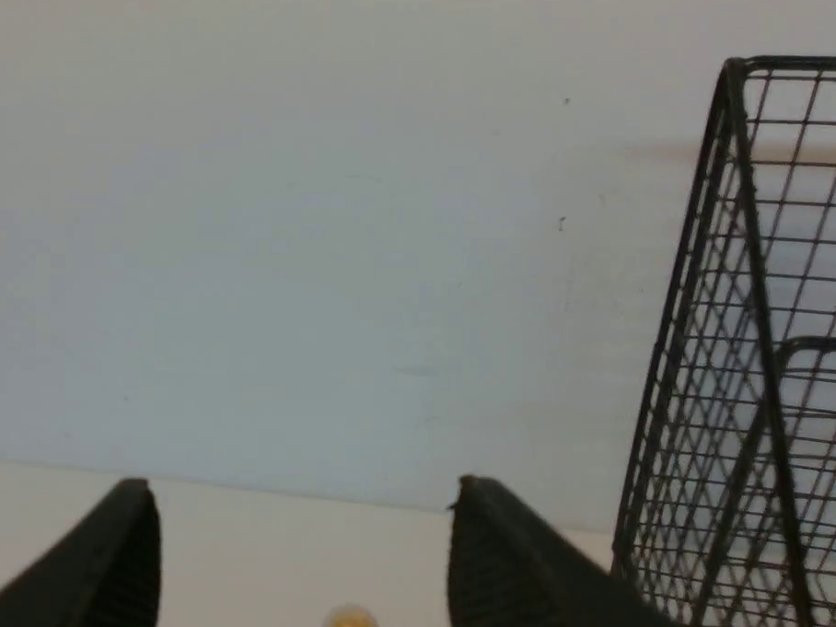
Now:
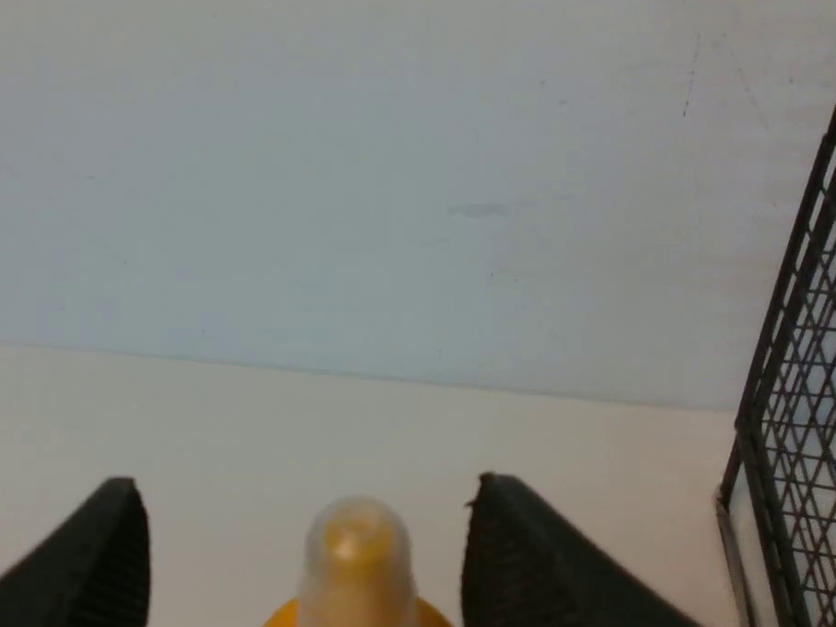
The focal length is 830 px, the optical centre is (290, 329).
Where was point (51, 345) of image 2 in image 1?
[50, 466]
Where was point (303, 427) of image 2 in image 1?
[269, 542]
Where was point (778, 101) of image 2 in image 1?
[632, 305]
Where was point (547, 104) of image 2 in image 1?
[465, 298]
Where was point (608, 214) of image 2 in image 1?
[513, 379]
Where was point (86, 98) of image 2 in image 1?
[105, 274]
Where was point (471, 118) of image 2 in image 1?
[408, 304]
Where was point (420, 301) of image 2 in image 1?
[368, 439]
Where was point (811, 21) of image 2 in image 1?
[651, 252]
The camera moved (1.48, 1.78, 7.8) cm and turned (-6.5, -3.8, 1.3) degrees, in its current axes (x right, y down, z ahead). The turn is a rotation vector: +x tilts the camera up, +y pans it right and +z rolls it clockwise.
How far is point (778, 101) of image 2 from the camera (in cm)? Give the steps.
Match in image 1: (632, 305)
Lens distortion: small
With the camera's turn undone = (632, 305) rotated by (6.5, 3.8, -1.3) degrees = (701, 199)
Disparity in y = 199 - 101 = 98 px
Pixels from centre = 199 - 329 = -130 px
Depth = (focal length * move down - pixels from centre * move ahead) / disparity = (830 * 1.78 - (-130) * 7.8) / 98 = (1477.4 - (-1014)) / 98 = 2491.4 / 98 = 25.4 cm
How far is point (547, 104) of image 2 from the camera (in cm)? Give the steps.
Match in image 1: (465, 298)
Lens distortion: small
With the camera's turn undone = (465, 298) rotated by (6.5, 3.8, -1.3) degrees = (524, 197)
Disparity in y = 197 - 104 = 93 px
Pixels from centre = 197 - 329 = -132 px
Depth = (focal length * move down - pixels from centre * move ahead) / disparity = (830 * 1.78 - (-132) * 7.8) / 93 = (1477.4 - (-1029.6)) / 93 = 2507 / 93 = 27.0 cm
